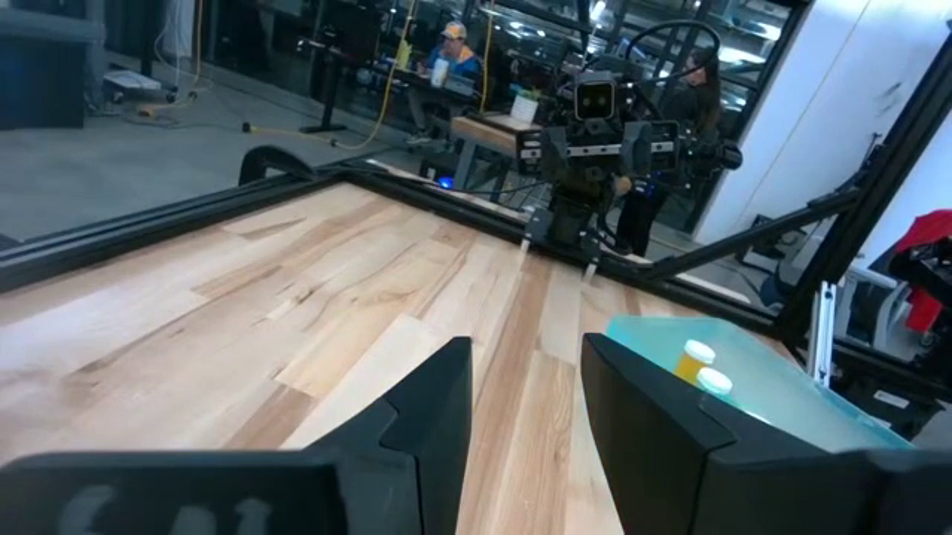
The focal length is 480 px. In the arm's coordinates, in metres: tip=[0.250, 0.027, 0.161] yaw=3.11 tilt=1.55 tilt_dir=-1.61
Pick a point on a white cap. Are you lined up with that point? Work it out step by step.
White cap: at (702, 354)
Going straight down, the gripper lands: below the picture
Offset right in the picture ≈ 0.235 m
Offset up in the picture ≈ 0.289 m
Picture right, in the arm's axes = (cos(yaw), sin(yaw)) = (cos(3.11), sin(3.11)) = (-1.000, 0.032)
Picture up, in the arm's axes = (-sin(yaw), cos(yaw)) = (-0.032, -1.000)
Move = offset right × picture right + offset up × picture up = 0.235 × (-1.000, 0.032) + 0.289 × (-0.032, -1.000) = (-0.244, -0.281) m
Goal = tip + move = (0.250, 0.027) + (-0.244, -0.281) = (0.006, -0.254) m
Distance to move = √((-0.244)² + (-0.281)²) = 0.372 m
Lined up (within 0.02 m)? 0.372 ≥ 0.02, so no
